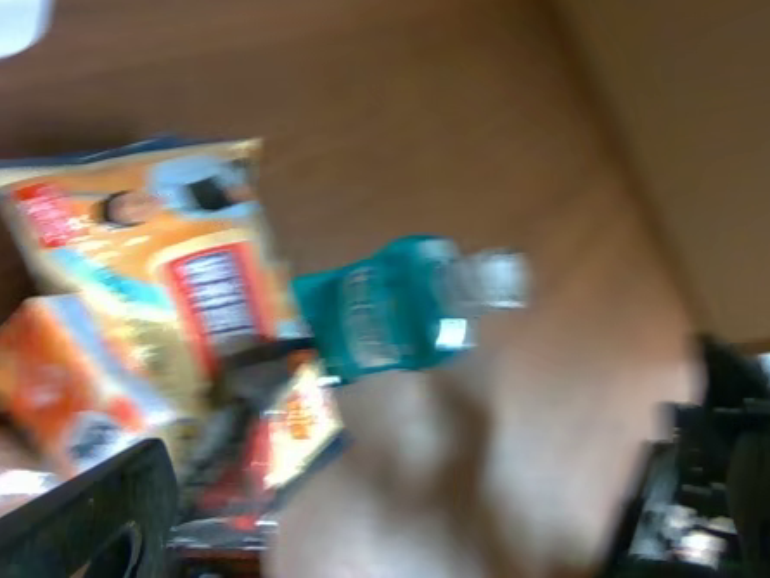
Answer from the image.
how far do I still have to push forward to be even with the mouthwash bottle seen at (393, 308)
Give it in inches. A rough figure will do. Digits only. 8
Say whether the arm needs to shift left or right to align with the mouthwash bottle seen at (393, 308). left
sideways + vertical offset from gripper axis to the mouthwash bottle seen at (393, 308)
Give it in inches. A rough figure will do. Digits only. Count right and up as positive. [-1, -3]
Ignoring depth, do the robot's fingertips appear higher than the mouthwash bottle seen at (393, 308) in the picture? no
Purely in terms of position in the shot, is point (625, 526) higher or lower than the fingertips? lower
